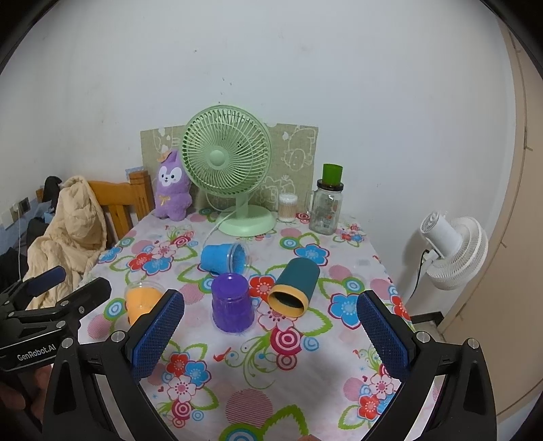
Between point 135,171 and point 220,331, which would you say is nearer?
point 220,331

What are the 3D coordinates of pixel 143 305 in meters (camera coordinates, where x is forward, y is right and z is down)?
(0.253, -0.186, 0.108)

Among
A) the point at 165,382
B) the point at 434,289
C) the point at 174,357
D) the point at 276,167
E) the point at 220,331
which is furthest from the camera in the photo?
the point at 434,289

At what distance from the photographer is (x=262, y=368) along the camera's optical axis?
0.804ft

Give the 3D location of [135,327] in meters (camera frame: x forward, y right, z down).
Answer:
(0.070, -0.059, 0.042)

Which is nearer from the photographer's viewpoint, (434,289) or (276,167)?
(276,167)

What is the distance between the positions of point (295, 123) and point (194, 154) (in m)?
0.32

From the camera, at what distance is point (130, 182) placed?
0.61m

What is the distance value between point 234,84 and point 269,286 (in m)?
0.56

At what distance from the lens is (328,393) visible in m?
0.21

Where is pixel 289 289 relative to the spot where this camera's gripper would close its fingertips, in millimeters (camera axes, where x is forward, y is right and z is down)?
(183, 29, 51)

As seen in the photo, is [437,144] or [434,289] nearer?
[437,144]

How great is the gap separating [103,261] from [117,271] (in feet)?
0.27

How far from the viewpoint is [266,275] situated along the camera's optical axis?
41.9 centimetres

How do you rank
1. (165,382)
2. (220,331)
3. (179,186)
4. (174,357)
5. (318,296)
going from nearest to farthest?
1. (165,382)
2. (174,357)
3. (220,331)
4. (318,296)
5. (179,186)

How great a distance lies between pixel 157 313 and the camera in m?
0.08

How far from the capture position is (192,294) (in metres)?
0.36

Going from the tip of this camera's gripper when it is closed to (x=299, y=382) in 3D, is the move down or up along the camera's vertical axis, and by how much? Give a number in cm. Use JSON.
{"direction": "down", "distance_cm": 16.5}

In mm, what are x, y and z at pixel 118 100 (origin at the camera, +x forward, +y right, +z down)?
(497, -555, -482)

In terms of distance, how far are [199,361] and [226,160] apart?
37.2 cm

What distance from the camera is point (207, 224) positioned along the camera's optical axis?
0.60 meters

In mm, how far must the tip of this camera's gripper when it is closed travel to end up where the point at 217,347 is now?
210

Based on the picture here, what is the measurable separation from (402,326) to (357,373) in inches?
9.32

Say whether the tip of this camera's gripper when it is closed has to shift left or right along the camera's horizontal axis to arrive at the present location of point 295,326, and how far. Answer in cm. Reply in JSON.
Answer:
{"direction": "right", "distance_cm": 4.0}

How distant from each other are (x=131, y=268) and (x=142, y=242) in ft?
0.36

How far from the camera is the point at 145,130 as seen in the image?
1.863 feet

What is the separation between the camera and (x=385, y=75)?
0.44m
